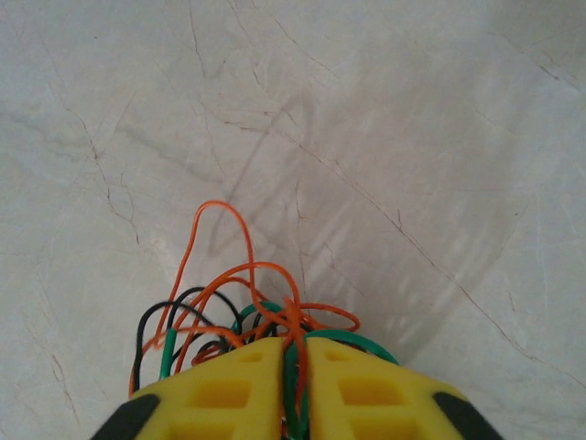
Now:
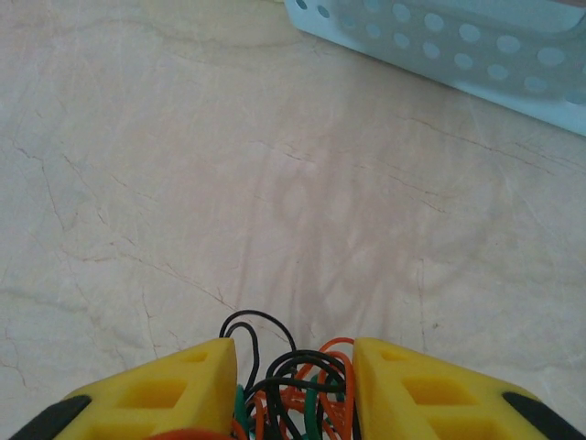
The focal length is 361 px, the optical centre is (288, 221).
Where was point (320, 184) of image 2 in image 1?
[580, 123]
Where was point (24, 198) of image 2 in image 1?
[158, 22]
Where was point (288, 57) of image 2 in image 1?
out of view
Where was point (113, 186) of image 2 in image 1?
[278, 39]
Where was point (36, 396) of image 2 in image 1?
[150, 259]
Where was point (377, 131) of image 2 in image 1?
out of view
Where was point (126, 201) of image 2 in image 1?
[294, 64]
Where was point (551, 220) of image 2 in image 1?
out of view
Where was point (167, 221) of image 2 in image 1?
[345, 106]
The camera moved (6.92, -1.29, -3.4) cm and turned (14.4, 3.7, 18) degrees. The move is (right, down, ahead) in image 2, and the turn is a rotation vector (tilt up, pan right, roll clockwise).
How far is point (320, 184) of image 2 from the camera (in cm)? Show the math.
Match in image 1: (580, 123)
Lens distortion: small
Without the rotation = (580, 123) rotated by (-14.4, -3.7, -18) degrees = (502, 144)
Disparity in x = 502 - 320 = 182 px
Pixels from centre = 502 - 288 = 214 px
Depth = (focal length · move right - pixels from centre · move ahead) / disparity = (361 · 6.92 - 214 · (-3.4)) / 182 = (2498.12 - (-727.6)) / 182 = 3225.72 / 182 = 17.7 cm
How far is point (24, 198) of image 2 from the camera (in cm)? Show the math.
Match in image 1: (158, 22)
Lens distortion: small
Without the rotation = (158, 22) rotated by (-14.4, -3.7, -18) degrees = (104, 171)
Disparity in x = 104 - 24 = 80 px
Pixels from centre = 104 - 288 = -184 px
Depth = (focal length · move right - pixels from centre · move ahead) / disparity = (361 · 6.92 - (-184) · (-3.4)) / 80 = (2498.12 - 625.6) / 80 = 1872.52 / 80 = 23.4 cm
